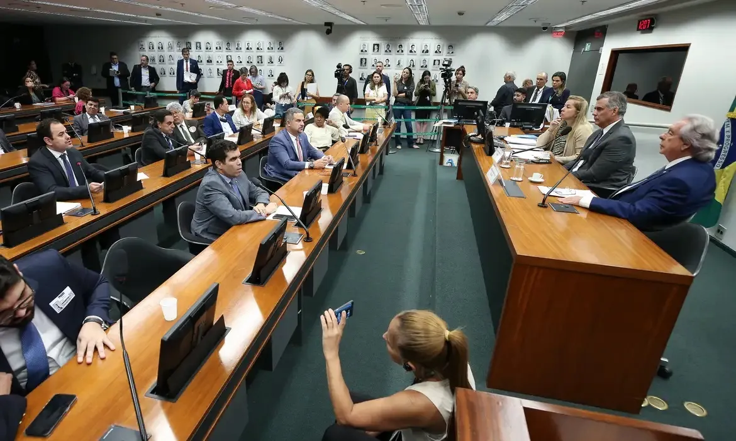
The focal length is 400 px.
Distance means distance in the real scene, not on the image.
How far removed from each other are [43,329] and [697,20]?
718 centimetres

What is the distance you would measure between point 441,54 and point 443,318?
887 cm

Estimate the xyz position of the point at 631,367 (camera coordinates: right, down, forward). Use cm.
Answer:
(131, 73, 196)

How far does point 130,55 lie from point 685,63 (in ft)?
45.1

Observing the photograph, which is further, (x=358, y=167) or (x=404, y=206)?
(x=404, y=206)

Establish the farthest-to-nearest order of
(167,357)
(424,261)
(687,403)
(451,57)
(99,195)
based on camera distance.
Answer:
(451,57) > (424,261) > (99,195) > (687,403) > (167,357)

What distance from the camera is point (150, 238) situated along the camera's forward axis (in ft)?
11.0

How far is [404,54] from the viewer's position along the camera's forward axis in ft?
33.3

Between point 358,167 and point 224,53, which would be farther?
point 224,53

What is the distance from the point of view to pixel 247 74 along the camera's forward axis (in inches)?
355

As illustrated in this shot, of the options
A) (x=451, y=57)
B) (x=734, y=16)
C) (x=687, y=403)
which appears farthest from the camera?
(x=451, y=57)

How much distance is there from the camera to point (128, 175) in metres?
3.07

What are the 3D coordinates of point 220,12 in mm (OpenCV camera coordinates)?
(-3094, -4348, 8305)

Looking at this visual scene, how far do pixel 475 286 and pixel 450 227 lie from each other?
1185 mm

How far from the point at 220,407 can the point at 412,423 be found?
634mm

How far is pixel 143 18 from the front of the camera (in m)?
9.83

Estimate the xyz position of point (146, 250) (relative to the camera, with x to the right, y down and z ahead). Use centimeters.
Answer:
(-118, 16, 211)

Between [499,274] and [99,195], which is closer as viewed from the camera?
[499,274]

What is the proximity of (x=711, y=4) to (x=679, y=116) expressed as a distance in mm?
1326

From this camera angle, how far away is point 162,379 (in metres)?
1.21

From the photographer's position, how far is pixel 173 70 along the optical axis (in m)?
11.9

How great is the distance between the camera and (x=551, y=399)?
2.11m

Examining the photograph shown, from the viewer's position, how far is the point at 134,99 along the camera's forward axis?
11.7 m
